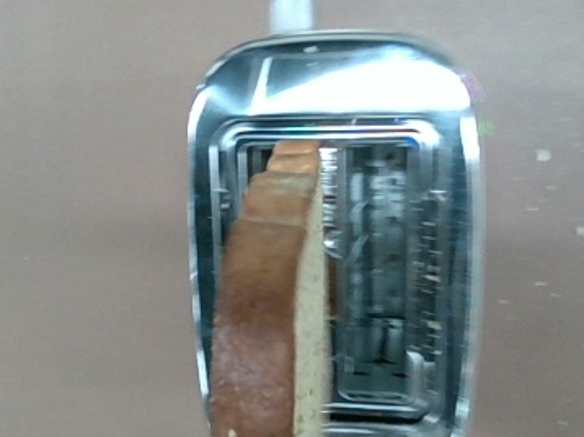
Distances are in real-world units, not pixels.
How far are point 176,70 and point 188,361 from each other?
0.247 metres

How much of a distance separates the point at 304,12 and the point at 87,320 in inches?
13.62

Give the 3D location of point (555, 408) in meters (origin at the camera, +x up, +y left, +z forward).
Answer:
(-0.153, -0.213, 0.500)

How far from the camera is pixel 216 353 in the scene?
125mm

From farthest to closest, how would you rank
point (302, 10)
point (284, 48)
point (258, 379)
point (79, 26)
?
point (79, 26) > point (302, 10) > point (284, 48) > point (258, 379)

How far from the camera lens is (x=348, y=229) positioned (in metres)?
0.338

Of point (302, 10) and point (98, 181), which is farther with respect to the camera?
point (98, 181)

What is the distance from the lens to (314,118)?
1.042 ft

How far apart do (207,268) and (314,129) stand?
94 millimetres

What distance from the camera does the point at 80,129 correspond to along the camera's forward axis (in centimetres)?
53.6

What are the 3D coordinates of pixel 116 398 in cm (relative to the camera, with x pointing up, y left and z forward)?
(-16.3, 15.9, 57.0)

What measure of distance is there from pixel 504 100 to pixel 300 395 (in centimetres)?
39.0

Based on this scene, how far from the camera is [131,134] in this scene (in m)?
0.528

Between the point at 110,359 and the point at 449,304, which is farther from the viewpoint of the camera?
the point at 110,359

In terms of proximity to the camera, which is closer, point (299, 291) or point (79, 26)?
point (299, 291)

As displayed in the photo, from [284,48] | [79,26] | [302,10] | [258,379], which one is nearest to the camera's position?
[258,379]

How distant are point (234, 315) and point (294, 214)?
0.087 ft

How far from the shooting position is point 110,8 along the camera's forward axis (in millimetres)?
516

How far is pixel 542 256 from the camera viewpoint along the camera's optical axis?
1.590ft

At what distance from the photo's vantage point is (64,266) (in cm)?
55.8

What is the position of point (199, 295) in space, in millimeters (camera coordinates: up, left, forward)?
(-42, 50, 346)

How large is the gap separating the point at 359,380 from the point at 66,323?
0.329 m

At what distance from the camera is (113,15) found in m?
0.517
